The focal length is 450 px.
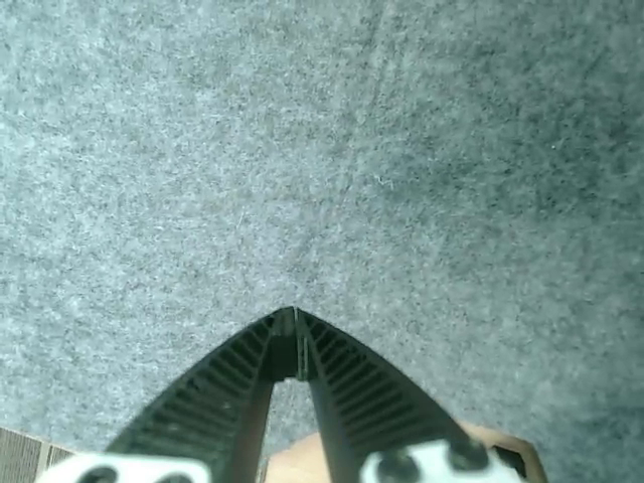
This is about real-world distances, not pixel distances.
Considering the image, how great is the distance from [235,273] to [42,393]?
121 mm

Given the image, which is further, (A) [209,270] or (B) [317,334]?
(A) [209,270]

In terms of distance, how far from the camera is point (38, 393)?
0.748 ft

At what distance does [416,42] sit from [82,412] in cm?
23.1

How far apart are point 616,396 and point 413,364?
88mm

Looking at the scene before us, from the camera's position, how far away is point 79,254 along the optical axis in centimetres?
20.9

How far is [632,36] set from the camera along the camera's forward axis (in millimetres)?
165

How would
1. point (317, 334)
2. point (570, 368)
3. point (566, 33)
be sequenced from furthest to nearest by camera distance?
point (570, 368) → point (566, 33) → point (317, 334)

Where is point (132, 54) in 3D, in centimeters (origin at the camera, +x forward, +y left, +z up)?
(18.5, 7.6, 7.6)

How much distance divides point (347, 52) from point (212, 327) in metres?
0.133

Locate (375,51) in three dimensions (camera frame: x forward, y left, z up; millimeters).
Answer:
(175, -21, 73)

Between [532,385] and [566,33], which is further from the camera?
[532,385]

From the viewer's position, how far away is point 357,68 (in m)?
0.177

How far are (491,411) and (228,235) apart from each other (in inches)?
5.50

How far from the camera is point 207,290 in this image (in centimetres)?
20.8

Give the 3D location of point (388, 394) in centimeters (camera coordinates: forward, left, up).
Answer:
(9.4, -1.4, -3.1)

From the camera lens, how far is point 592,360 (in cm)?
19.5

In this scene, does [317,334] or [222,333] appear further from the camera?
[222,333]

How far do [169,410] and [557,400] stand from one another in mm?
176

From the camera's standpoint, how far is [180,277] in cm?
20.8

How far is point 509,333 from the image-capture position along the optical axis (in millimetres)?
195

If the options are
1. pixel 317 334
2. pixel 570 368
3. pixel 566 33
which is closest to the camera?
pixel 317 334

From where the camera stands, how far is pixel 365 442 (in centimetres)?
8.1
